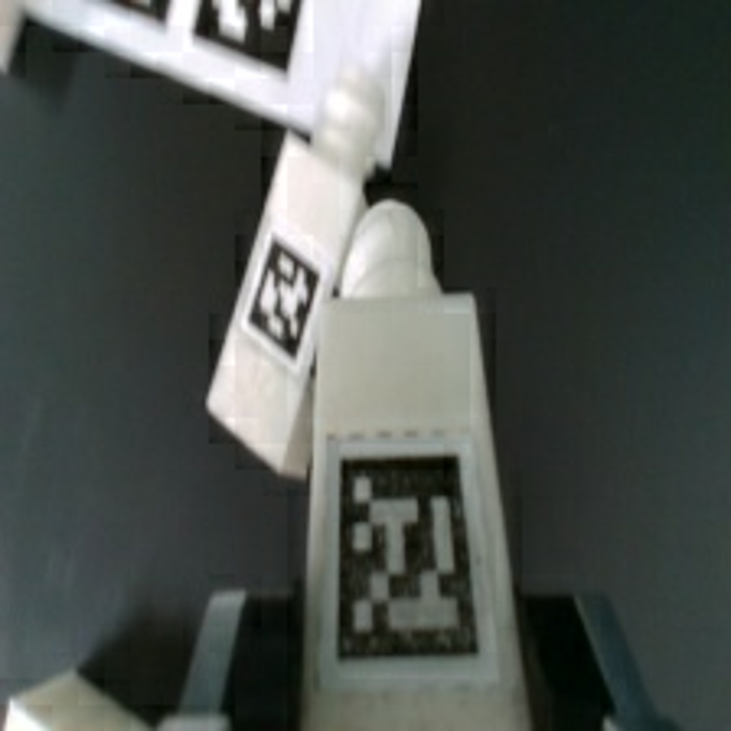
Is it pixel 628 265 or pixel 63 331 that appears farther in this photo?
pixel 63 331

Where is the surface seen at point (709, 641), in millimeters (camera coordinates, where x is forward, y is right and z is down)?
(179, 118, 55)

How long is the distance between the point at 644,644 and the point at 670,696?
12mm

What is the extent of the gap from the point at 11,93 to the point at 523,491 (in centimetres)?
26.7

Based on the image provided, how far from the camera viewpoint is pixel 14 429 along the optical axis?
0.751 ft

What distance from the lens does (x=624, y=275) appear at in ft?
0.65

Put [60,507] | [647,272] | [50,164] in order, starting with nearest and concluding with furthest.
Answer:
[647,272] → [60,507] → [50,164]

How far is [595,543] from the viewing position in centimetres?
18.8

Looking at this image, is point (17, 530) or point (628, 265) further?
point (17, 530)

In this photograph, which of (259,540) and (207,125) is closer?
(259,540)

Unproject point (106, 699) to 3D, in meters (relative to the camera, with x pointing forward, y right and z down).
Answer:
(0.205, -0.105, 0.076)

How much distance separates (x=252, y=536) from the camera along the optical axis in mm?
204

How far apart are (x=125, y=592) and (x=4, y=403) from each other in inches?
3.18

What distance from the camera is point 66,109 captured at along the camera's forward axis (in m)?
0.25

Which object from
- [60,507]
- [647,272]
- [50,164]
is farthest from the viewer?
[50,164]

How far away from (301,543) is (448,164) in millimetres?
106

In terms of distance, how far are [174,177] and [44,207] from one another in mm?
66

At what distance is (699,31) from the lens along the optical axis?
0.21 meters

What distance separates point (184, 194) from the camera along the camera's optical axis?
233mm

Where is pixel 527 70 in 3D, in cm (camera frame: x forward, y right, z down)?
(21.6, 6.5, -6.8)

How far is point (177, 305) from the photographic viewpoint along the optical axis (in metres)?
0.23

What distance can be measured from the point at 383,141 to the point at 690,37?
0.12 m

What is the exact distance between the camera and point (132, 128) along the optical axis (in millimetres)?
243
